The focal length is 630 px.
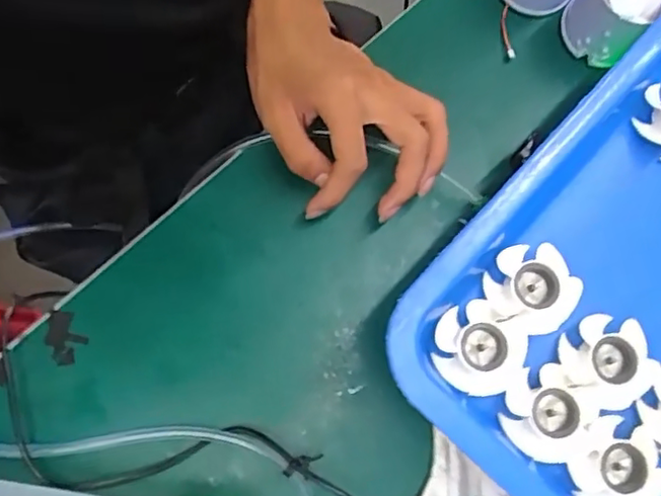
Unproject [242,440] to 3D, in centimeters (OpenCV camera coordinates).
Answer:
(-5.0, 11.0, 36.2)

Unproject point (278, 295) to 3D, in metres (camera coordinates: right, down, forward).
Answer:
(-0.032, 0.029, 0.393)

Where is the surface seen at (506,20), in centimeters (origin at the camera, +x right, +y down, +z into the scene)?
(12.0, -15.5, 42.7)

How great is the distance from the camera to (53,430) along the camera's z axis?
36.6cm

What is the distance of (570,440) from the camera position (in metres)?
0.300

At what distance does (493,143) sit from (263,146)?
0.149m

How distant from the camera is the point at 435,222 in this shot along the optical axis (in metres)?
0.400

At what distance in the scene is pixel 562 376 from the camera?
308mm

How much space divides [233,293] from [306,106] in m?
0.123

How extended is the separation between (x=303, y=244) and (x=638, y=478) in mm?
221

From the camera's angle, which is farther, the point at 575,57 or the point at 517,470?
the point at 575,57

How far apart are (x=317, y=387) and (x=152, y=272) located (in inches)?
4.88

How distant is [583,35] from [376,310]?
0.736 feet

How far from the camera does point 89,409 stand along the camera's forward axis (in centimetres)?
37.0

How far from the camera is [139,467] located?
36.3 centimetres

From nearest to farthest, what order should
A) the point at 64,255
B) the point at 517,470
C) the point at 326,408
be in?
the point at 517,470 → the point at 326,408 → the point at 64,255

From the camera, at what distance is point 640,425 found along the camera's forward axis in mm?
305

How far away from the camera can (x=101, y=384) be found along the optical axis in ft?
1.225

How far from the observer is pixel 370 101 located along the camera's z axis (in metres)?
0.358

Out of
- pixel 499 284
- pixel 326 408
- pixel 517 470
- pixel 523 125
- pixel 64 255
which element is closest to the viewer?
pixel 517 470

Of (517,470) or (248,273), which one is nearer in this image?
(517,470)

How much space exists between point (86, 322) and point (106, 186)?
0.157 meters

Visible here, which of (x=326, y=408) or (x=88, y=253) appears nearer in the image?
(x=326, y=408)
